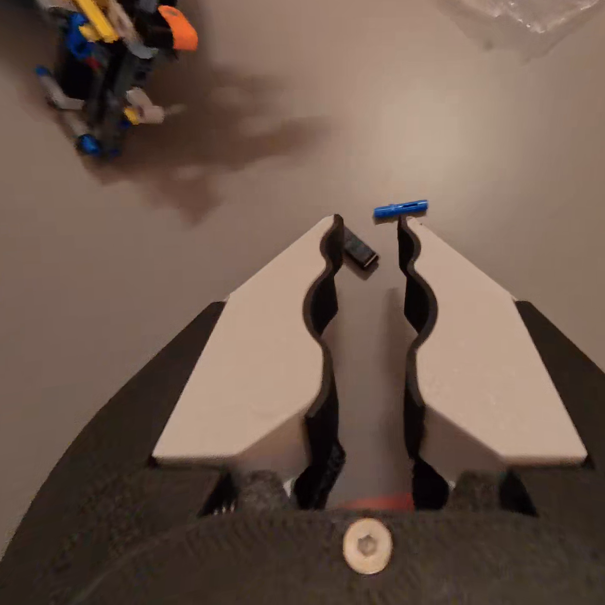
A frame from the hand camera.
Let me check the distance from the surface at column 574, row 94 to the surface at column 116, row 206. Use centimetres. approx. 22.4 cm
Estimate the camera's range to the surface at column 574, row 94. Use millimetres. approx. 172 mm
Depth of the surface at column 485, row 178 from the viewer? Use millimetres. approx. 174 mm
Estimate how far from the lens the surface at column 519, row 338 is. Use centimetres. approx. 7.9 cm
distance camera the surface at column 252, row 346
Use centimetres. approx. 8.6 cm
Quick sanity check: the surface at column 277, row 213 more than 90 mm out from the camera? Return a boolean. true
